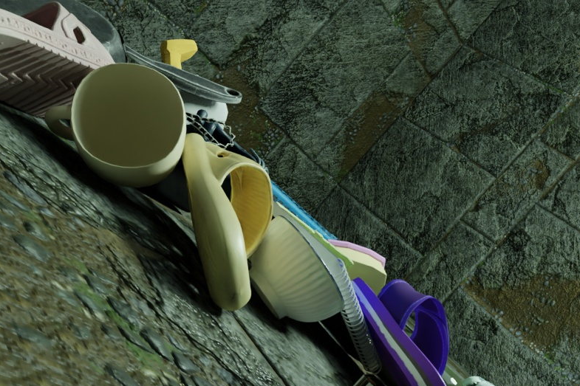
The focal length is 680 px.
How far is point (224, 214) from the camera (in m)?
0.589
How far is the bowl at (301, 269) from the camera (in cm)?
69.2
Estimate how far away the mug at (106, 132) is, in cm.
61.3
